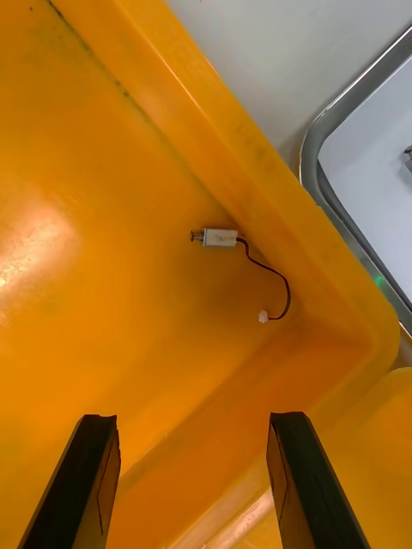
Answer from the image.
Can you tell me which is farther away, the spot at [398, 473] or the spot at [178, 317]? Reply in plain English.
I think the spot at [398, 473].

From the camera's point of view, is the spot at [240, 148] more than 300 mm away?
no

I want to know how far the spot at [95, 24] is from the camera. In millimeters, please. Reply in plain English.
I'd estimate 149 mm.

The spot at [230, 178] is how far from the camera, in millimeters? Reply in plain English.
Close to 160 mm.

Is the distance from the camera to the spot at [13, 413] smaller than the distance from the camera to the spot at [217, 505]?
no

